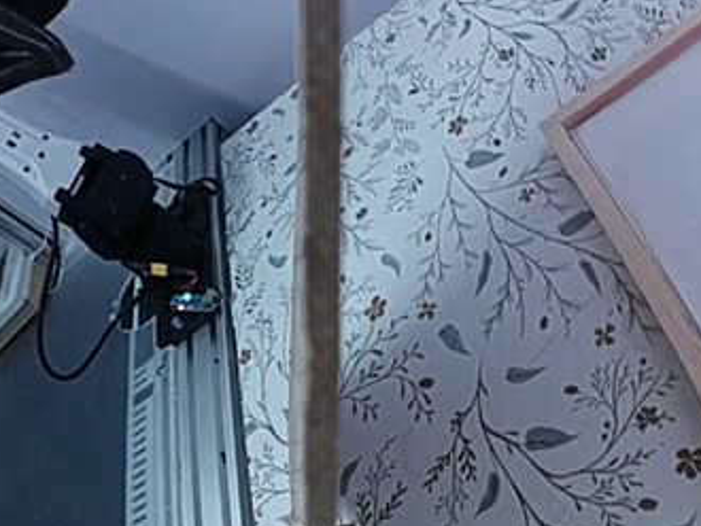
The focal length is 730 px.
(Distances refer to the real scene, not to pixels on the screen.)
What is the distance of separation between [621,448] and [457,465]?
0.326ft

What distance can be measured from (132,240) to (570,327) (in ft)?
1.357

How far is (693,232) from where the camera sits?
0.385 meters

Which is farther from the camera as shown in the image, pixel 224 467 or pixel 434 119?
pixel 434 119

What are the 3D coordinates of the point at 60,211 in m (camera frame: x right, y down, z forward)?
(-0.255, -0.043, 0.601)

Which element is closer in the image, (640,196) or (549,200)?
(640,196)

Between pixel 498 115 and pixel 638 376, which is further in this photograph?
pixel 498 115

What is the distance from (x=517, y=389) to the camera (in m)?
0.412

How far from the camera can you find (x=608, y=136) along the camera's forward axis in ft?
1.505

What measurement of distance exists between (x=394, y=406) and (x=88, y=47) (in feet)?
1.809

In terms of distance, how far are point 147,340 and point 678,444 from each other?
0.503 meters

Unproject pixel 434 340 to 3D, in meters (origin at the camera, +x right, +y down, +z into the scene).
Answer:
(0.055, 0.051, 0.470)

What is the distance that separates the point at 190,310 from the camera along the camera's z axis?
641 millimetres

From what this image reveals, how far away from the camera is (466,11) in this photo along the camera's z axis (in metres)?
0.642

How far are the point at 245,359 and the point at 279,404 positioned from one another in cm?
6.8

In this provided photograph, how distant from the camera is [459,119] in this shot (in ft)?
1.865

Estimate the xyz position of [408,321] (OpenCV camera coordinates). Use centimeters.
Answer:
(4.0, 4.0, 49.2)

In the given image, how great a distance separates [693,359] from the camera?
0.331m

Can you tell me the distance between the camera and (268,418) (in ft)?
1.724

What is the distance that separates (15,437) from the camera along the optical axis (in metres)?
0.762

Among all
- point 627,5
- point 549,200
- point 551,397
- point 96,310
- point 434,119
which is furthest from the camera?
point 96,310

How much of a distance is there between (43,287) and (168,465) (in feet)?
1.434

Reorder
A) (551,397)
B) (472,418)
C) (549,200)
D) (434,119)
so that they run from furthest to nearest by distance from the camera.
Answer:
(434,119)
(549,200)
(472,418)
(551,397)
